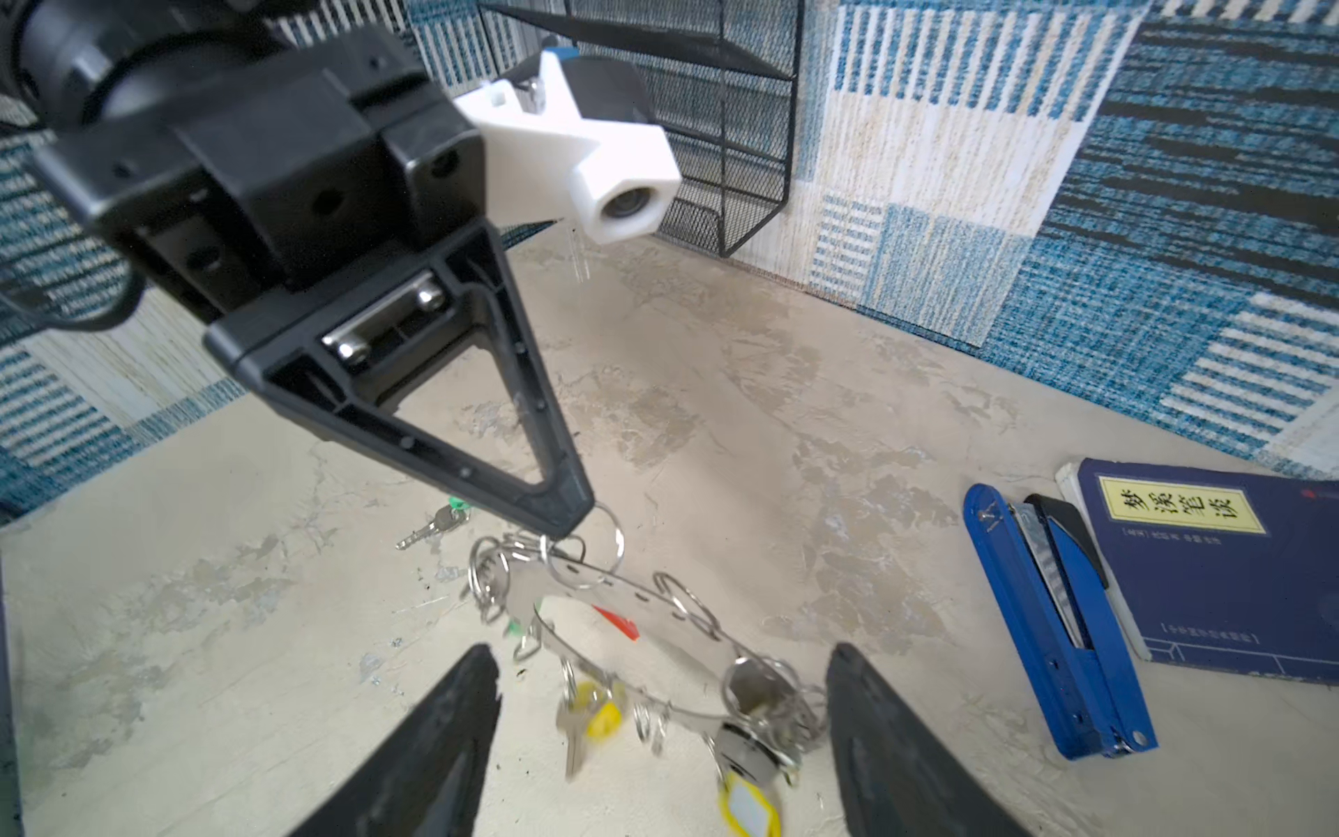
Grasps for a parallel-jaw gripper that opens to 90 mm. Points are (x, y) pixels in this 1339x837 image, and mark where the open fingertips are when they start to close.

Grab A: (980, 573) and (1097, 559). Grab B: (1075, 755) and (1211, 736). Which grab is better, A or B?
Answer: A

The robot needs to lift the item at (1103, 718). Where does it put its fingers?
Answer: [[975, 578], [1108, 572]]

